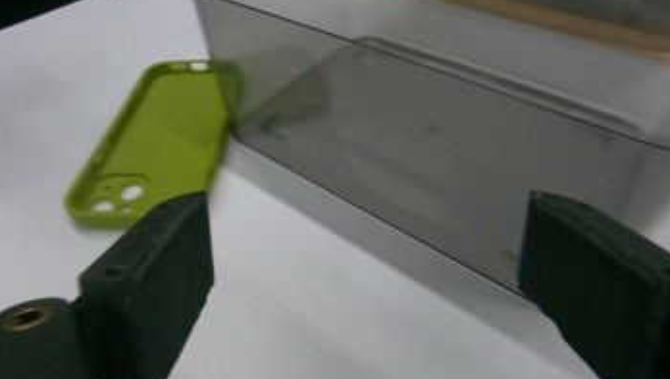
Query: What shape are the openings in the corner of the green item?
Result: They are rounded holes, set within a raised rounded-square area.
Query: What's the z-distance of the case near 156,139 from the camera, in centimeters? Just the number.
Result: 27.0
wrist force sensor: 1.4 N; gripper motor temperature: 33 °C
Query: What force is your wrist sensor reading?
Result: 1.4 N
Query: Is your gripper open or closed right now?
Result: It's open.
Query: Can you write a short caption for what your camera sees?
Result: A green phone case lies beside a see-through grey container on a white surface, with dark gripper fingers in front.
